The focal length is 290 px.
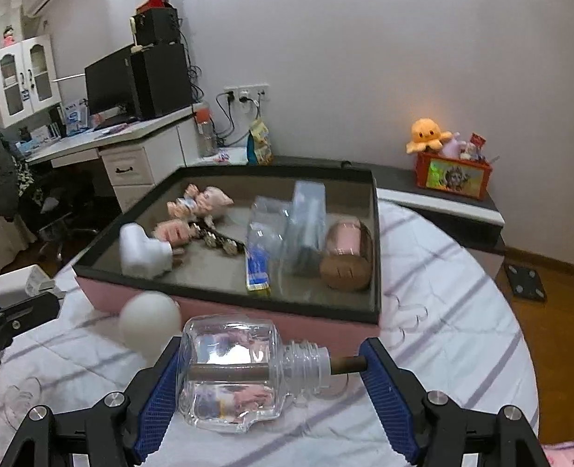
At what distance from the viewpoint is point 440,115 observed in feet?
3.66

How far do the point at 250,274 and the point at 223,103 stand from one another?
1392 millimetres

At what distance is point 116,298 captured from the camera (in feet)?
0.73

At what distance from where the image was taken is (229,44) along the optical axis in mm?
1214

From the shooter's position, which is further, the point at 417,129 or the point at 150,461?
the point at 417,129

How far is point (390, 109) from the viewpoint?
1189 millimetres

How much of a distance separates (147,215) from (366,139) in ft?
3.94

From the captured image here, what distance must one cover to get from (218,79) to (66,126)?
1464 mm

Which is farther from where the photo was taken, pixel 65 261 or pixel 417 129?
pixel 65 261

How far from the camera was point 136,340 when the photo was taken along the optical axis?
15.5cm

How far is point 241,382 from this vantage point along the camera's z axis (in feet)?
0.32

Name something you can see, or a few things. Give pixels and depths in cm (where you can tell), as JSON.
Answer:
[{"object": "clear glass bottle", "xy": [233, 381]}, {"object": "bed", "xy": [442, 322], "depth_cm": 21.3}]

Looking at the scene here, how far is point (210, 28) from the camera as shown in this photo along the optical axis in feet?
3.86

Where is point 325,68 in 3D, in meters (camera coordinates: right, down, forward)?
(0.183, -0.774, 1.173)

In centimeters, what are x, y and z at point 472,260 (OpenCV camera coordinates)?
(21.3, 2.4, 28.0)

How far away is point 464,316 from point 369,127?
4.015ft

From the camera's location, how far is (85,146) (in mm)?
1126

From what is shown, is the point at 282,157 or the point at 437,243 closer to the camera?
the point at 437,243
